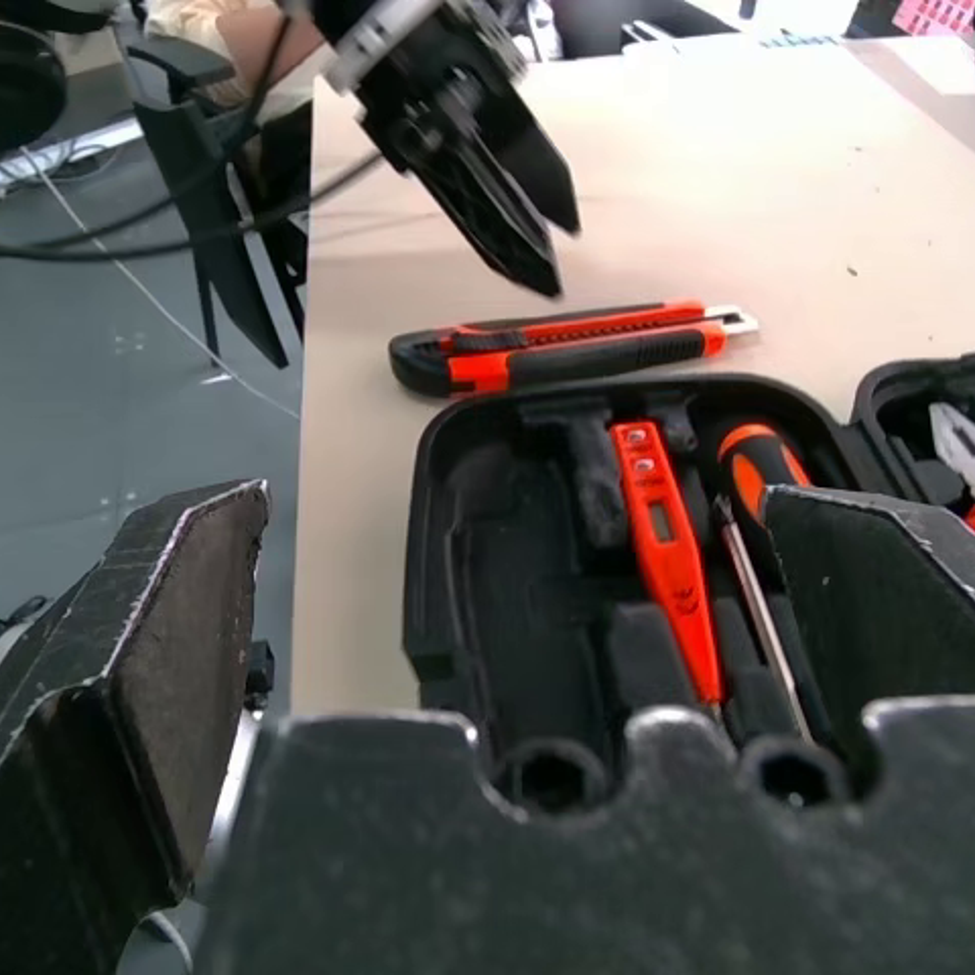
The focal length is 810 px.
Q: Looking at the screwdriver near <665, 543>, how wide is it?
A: about 19 mm
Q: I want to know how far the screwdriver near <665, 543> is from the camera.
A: about 244 mm
